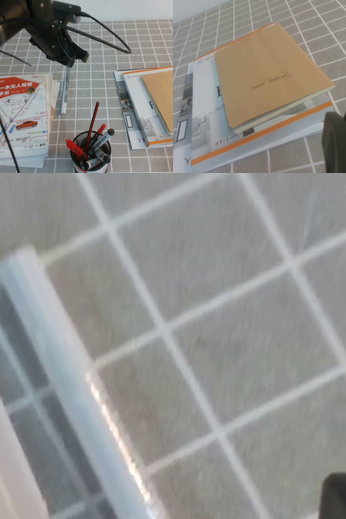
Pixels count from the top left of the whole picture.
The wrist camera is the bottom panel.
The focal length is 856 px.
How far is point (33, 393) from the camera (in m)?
0.277
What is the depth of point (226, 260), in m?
0.281
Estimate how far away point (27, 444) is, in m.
0.276
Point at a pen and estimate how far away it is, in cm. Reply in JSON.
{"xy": [112, 453], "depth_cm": 26.8}
